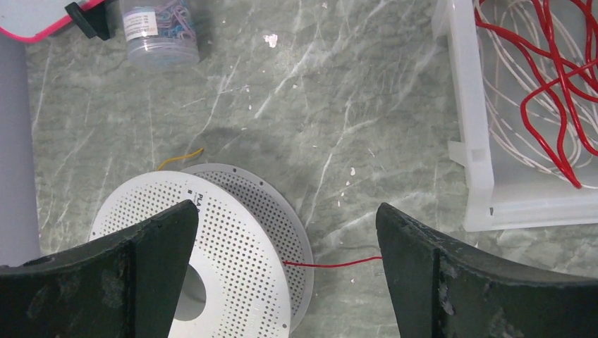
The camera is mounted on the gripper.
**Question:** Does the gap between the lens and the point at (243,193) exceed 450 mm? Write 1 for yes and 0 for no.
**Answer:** 0

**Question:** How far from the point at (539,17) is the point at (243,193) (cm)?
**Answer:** 25.5 cm

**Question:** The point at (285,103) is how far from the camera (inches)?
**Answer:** 10.7 in

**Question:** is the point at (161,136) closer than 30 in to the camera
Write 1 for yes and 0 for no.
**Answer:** 1

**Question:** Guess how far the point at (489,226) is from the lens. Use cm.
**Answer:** 20.0 cm

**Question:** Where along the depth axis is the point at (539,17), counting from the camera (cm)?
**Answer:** 18.6 cm

